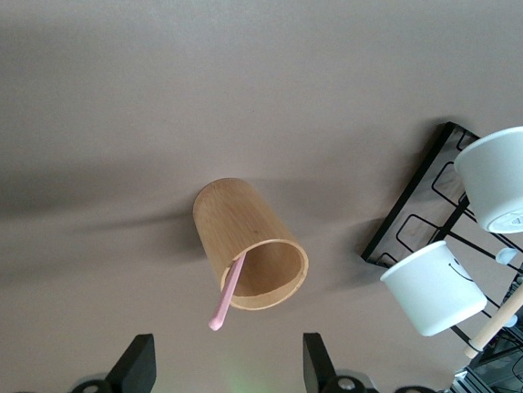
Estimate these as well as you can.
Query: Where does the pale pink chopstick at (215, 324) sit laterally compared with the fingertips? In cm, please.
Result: left: 1.1 cm
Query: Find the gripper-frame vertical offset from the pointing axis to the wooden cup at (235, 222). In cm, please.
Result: up: 3.7 cm
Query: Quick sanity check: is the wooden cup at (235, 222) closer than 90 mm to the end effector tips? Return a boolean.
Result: false
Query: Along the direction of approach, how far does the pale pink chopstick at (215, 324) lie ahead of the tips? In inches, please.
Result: approx. 1.9 in
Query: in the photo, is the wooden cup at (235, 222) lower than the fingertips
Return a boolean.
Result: false
